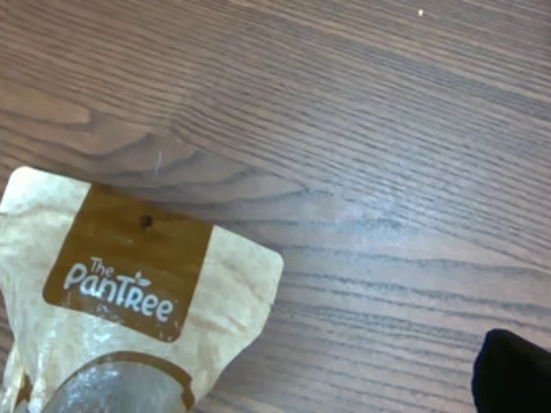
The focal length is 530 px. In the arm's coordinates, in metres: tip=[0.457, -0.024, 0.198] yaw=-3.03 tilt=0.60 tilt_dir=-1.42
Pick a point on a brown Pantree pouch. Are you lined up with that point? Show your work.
Brown Pantree pouch: pixel (139, 288)
Going straight down, the gripper lands at: (225, 283)
Error right in the picture ~ -0.041 m
Error up in the picture ~ -0.001 m
Picture right, in the arm's axes = (cos(yaw), sin(yaw)) = (cos(-3.03), sin(-3.03)) = (-0.994, -0.111)
Picture up, in the arm's axes = (-sin(yaw), cos(yaw)) = (0.111, -0.994)
Move = error right * picture right + error up * picture up = -0.041 * (-0.994, -0.111) + (-0.001) * (0.111, -0.994) = (0.041, 0.006) m
New position = tip + move = (0.457, -0.024) + (0.041, 0.006) = (0.498, -0.018) m
Length of the move = sqrt(0.041**2 + 0.006**2) = 0.041 m
Lined up (within 0.02 m)? 0.041 >= 0.02, so no
